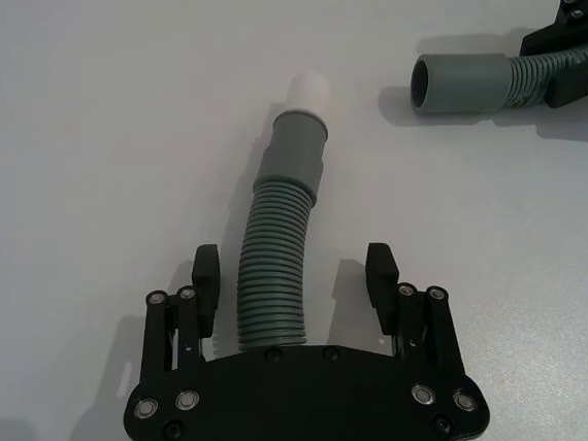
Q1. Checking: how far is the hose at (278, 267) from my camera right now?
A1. 15.3 cm

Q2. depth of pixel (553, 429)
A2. 16.3 cm

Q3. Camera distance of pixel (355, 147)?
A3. 22.7 cm

